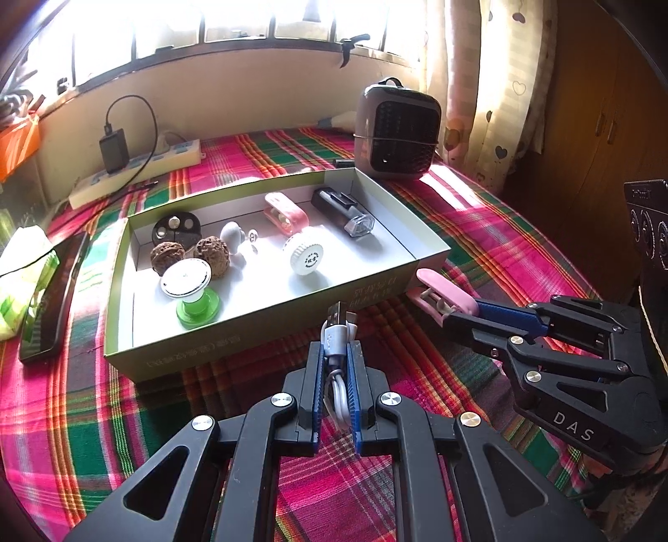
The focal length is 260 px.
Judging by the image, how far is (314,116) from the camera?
494mm

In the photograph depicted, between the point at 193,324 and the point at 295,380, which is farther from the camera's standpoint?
the point at 193,324

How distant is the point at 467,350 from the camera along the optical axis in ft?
0.542

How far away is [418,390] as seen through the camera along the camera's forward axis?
0.143 meters

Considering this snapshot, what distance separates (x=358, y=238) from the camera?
0.232 metres

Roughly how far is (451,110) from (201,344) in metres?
0.553

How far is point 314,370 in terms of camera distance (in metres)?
0.097

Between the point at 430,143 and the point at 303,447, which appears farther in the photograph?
the point at 430,143

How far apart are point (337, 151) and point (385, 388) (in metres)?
0.412

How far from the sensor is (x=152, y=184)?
28.5cm

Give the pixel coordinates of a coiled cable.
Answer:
[337, 334]

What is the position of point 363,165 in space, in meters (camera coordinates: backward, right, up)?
(-0.312, 0.039, 0.155)

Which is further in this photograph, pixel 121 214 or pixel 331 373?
pixel 121 214

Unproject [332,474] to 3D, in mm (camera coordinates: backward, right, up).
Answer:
(-106, -1, -98)

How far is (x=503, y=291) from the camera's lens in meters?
0.211

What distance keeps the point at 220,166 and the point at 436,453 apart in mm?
404

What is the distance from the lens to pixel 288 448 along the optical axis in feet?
0.216
